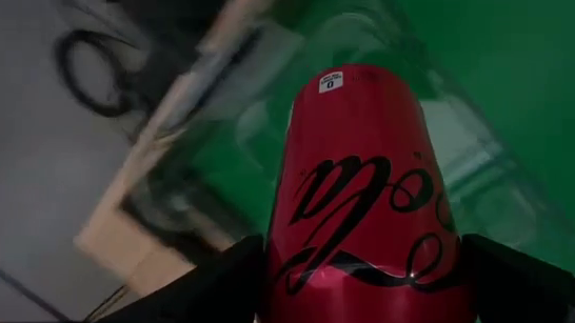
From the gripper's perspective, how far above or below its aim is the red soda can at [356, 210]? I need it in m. A correction of 0.022 m up.
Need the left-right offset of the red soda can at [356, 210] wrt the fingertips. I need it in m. 0.003 m left, more or less.
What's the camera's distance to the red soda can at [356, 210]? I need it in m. Roughly 0.086 m.
